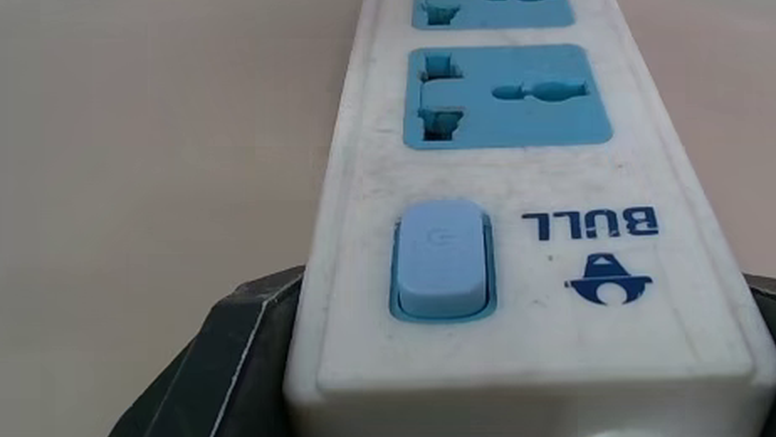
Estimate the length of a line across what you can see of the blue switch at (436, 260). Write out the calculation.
True span ≈ 1.1 cm
Edge pixels: (393, 260), (491, 260)
Span in pixels = 491 − 393 = 98 px
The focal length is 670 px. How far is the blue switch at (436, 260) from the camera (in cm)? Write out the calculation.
Depth = focal length × true span / span in pixels = 670 × 1.1 / 98 = 7.5 cm
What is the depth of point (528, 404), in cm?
7.1
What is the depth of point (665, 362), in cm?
7.1
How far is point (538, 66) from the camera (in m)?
0.119
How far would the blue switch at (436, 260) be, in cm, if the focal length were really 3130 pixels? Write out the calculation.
Depth = focal length × true span / span in pixels = 3130 × 1.1 / 98 = 35.1 cm
